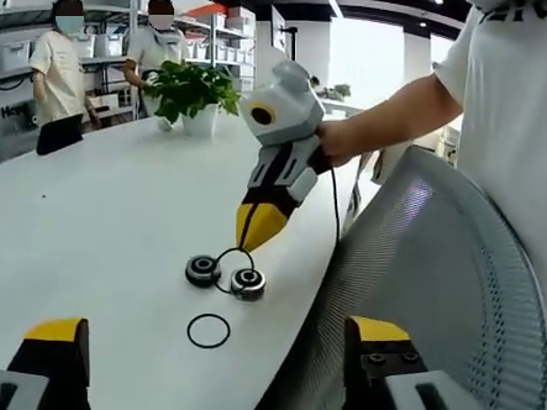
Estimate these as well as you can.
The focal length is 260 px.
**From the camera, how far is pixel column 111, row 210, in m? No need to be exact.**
0.4 m

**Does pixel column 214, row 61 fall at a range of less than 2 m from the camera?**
no

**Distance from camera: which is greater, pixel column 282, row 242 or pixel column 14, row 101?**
pixel column 14, row 101

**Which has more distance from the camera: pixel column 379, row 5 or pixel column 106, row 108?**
pixel column 379, row 5

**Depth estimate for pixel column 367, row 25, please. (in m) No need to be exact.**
4.5 m

